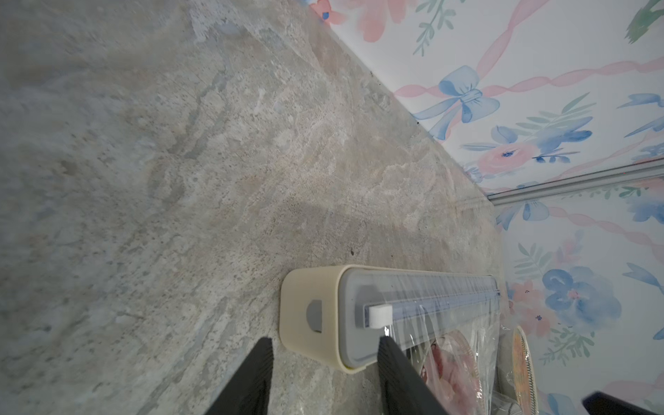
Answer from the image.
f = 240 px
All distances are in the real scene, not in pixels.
The vector from the spot at pixel x=324, y=315 to the spot at pixel x=385, y=50 has a length of 0.34 meters.
The direct distance between the spot at pixel x=246, y=94 and the spot at pixel x=60, y=153 works out to 0.11 meters.
In terms of distance to the camera, between the spot at pixel x=441, y=179 and the spot at pixel x=385, y=50 the larger belongs to the spot at pixel x=441, y=179.
The estimated depth of the spot at pixel x=60, y=153 from the camera is 0.10 meters.
